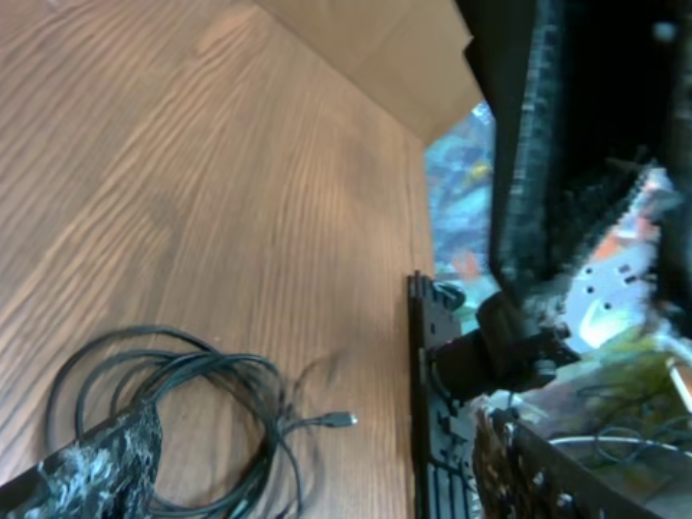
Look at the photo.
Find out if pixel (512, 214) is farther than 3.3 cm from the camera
Yes

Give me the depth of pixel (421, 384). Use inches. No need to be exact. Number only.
20

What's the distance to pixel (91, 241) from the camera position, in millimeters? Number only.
352

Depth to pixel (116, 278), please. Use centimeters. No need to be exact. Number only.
35

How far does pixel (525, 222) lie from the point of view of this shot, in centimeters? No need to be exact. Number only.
8

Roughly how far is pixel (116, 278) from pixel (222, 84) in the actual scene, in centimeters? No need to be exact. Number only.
33

